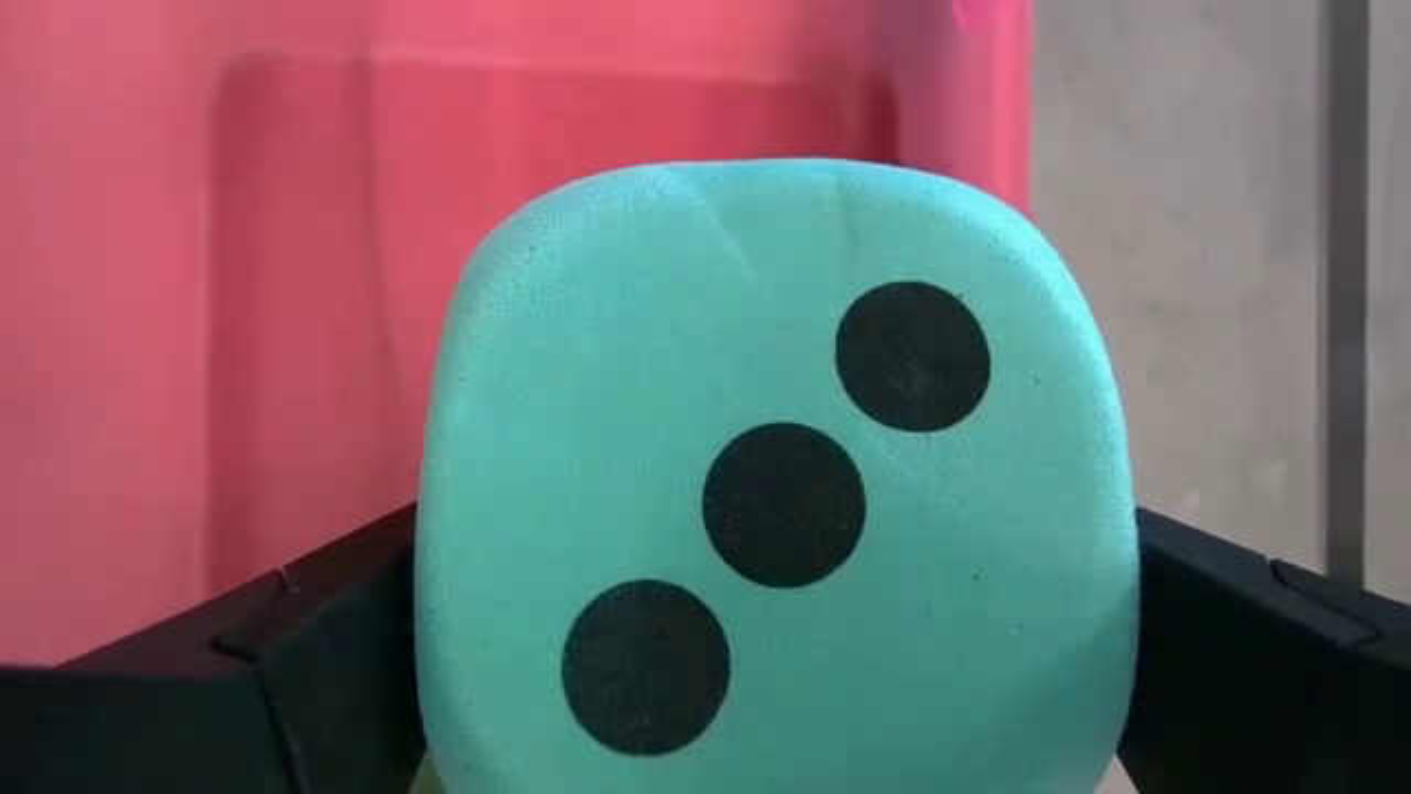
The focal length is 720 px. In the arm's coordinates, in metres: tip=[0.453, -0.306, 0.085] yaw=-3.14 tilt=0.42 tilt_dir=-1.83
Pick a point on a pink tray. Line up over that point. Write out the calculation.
Pink tray: at (272, 153)
Where the gripper would land: (770, 519)
Offset right in the image ≈ -0.109 m
Offset up in the image ≈ 0.082 m
Image right, in the arm's axes = (cos(yaw), sin(yaw)) = (cos(-3.14), sin(-3.14)) = (-1.000, -0.002)
Image up, in the arm's axes = (-sin(yaw), cos(yaw)) = (0.002, -1.000)
Move = offset right × image right + offset up × image up = -0.109 × (-1.000, -0.002) + 0.082 × (0.002, -1.000) = (0.109, -0.082) m
New position = tip + move = (0.453, -0.306) + (0.109, -0.082) = (0.562, -0.388) m
Length of the move = √(0.109² + (-0.082)²) = 0.136 m
Lined up already (within 0.02 m)? 0.136 ≥ 0.02, so no
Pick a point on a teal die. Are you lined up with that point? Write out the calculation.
Teal die: at (777, 530)
Where the gripper would land: (770, 519)
Offset right in the image ≈ -0.007 m
Offset up in the image ≈ 0.003 m
Image right, in the arm's axes = (cos(yaw), sin(yaw)) = (cos(-3.14), sin(-3.14)) = (-1.000, -0.002)
Image up, in the arm's axes = (-sin(yaw), cos(yaw)) = (0.002, -1.000)
Move = offset right × image right + offset up × image up = -0.007 × (-1.000, -0.002) + 0.003 × (0.002, -1.000) = (0.007, -0.003) m
New position = tip + move = (0.453, -0.306) + (0.007, -0.003) = (0.460, -0.309) m
Length of the move = √(0.007² + (-0.003)²) = 0.008 m
Lined up (within 0.02 m)? 0.008 < 0.02, so yes
